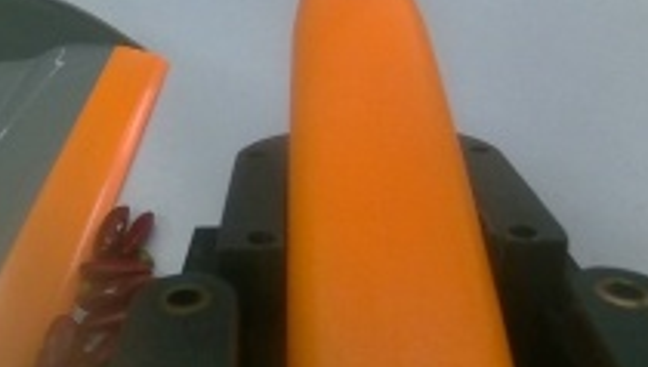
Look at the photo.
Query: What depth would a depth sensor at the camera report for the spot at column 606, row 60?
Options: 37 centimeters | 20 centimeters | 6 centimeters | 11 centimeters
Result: 20 centimeters
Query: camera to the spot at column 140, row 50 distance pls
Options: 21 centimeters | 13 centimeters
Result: 21 centimeters
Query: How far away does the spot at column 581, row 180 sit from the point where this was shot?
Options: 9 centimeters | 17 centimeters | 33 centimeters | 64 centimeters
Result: 17 centimeters
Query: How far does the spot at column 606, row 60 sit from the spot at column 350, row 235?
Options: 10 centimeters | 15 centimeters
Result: 15 centimeters
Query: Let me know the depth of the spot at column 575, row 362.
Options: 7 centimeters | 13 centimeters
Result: 7 centimeters
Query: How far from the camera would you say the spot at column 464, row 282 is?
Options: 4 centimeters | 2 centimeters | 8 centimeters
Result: 8 centimeters
